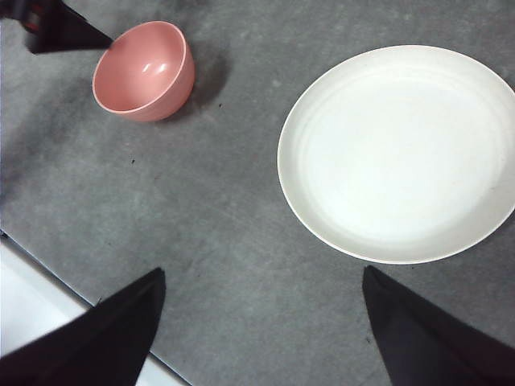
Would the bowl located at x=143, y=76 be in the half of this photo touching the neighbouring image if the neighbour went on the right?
no
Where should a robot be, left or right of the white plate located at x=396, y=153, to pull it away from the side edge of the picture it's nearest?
left
